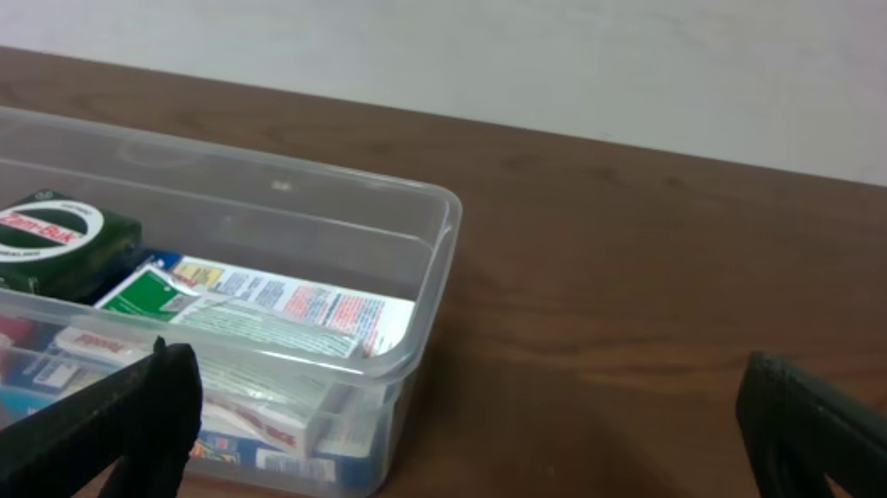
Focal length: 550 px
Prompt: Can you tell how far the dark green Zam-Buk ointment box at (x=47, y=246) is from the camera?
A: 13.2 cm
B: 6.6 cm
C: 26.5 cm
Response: C

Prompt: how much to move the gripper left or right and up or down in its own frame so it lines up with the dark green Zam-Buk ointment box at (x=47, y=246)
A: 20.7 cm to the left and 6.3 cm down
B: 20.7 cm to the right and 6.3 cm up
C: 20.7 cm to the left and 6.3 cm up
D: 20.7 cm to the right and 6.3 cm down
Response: A

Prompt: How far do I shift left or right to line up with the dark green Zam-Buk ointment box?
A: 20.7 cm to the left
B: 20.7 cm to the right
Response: A

